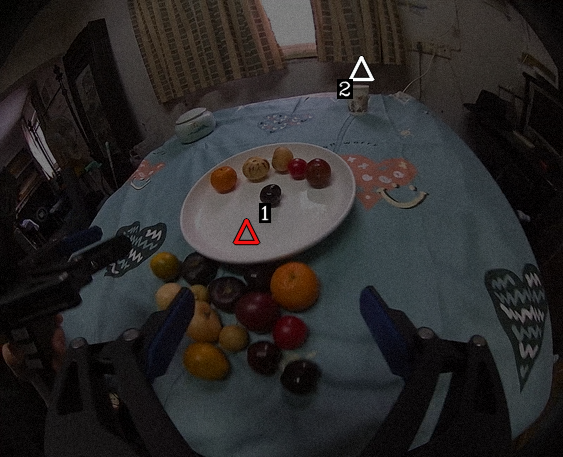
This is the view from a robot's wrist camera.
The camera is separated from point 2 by 86.3 centimetres.
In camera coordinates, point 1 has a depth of 28.8 centimetres.
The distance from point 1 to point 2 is 115.5 centimetres.
